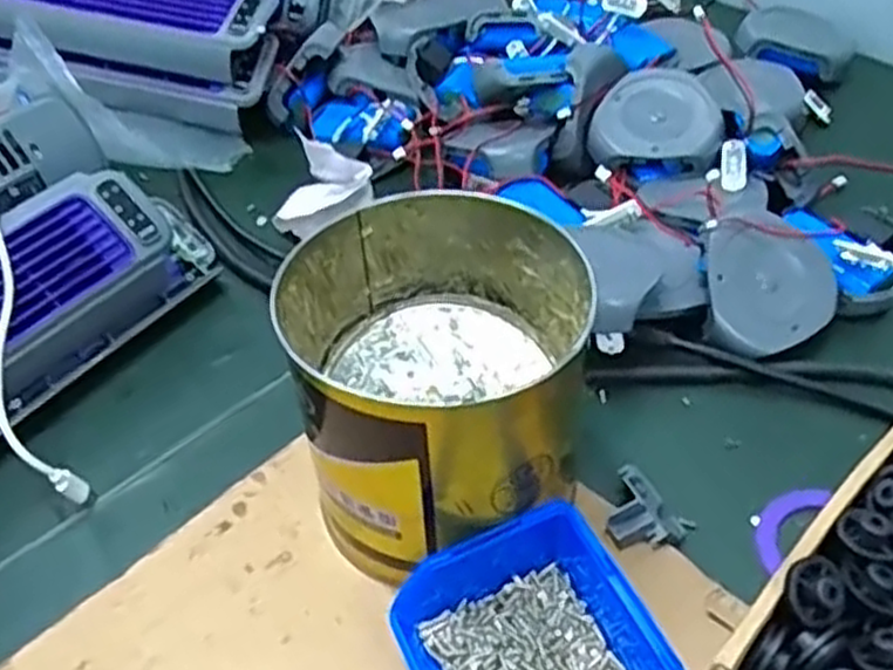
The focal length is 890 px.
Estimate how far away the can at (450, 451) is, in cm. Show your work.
Opposite edges: (401, 193), (401, 581)
Physical size ≈ 16.5 cm
Size in pixels = 581 − 193 = 388 px
Distance from the camera = focal length × physical size / size in pixels = 890 × 16.5 / 388 = 37.8 cm
